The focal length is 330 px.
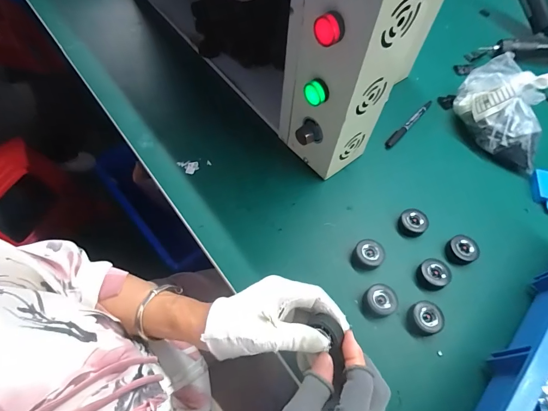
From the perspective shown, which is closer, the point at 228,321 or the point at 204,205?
the point at 228,321

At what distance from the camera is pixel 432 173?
507 mm

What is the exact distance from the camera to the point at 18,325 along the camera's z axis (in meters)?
0.253

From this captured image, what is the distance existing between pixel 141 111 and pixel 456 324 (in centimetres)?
55.5

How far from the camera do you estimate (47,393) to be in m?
0.233

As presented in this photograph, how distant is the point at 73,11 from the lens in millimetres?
642

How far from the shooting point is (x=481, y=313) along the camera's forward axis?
401mm

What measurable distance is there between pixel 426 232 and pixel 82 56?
0.650 metres

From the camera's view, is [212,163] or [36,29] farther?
[36,29]

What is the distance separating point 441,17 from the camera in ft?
2.169

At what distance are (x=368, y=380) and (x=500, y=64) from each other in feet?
1.746

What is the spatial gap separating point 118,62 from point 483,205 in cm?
65.3

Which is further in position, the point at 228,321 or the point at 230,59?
the point at 230,59

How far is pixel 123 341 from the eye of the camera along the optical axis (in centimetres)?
33.3

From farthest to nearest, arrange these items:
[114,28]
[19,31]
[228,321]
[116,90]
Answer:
[19,31], [114,28], [116,90], [228,321]

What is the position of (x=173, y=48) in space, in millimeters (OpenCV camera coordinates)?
(-187, -291, 604)

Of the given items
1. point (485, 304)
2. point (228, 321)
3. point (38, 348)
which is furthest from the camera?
point (485, 304)

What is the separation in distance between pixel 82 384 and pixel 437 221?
0.454 metres

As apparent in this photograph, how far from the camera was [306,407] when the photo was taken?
0.929 ft

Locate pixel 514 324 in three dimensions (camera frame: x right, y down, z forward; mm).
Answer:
(289, 142, 391)

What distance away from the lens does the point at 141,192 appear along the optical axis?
1.063 metres

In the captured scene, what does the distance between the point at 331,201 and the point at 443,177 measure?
187mm

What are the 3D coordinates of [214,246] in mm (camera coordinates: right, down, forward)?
(-79, 54, 430)
